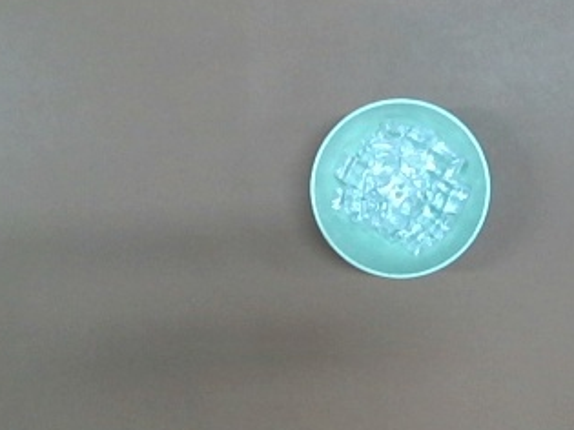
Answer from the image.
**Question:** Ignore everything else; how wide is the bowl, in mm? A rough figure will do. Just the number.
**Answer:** 135

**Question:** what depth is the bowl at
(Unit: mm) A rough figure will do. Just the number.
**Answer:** 553

